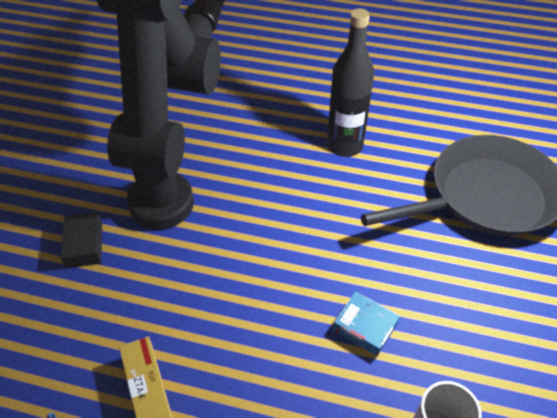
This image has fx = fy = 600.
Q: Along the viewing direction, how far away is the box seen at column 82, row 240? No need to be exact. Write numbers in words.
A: one hundred three centimetres
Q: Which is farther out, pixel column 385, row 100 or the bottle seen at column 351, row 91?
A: pixel column 385, row 100
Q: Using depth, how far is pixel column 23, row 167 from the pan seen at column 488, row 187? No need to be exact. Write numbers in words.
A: ninety-one centimetres
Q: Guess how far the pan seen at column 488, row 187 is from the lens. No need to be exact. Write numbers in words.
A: one hundred fourteen centimetres
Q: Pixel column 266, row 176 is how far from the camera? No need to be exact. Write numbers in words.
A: one hundred seventeen centimetres
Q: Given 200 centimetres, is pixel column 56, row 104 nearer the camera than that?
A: yep
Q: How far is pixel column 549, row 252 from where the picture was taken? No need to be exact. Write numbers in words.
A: one hundred five centimetres
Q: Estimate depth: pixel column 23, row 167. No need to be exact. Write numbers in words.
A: one hundred eighteen centimetres
